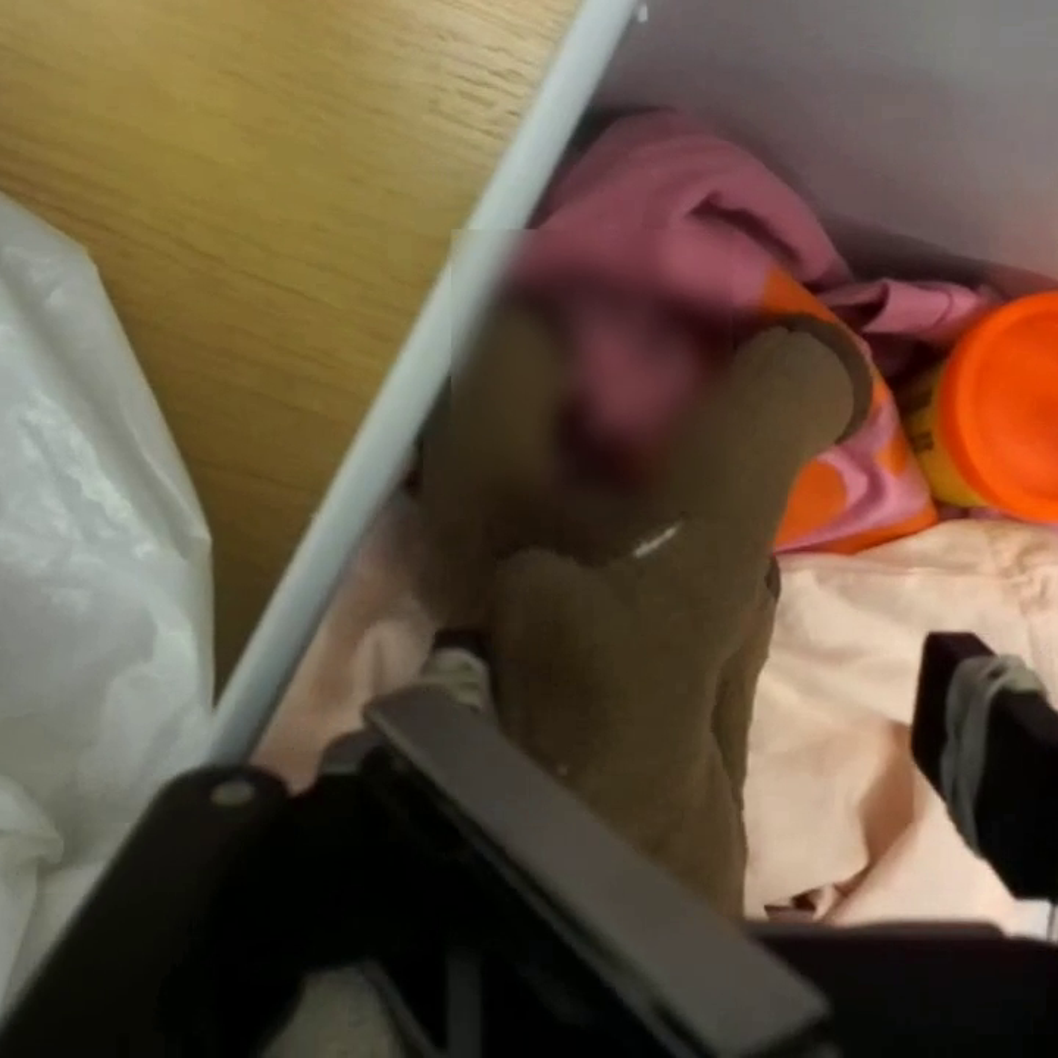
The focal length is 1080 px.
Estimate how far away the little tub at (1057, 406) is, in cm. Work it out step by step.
Real size ≈ 5.0 cm
Edge pixels: (1037, 293), (1037, 522)
Size in pixels = 522 - 293 = 229 px
Depth = focal length · real size / size in pixels = 1080 · 5.0 / 229 = 23.6 cm
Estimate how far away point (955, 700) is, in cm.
15.7
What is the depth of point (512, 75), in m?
0.267
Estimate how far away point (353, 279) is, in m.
0.267
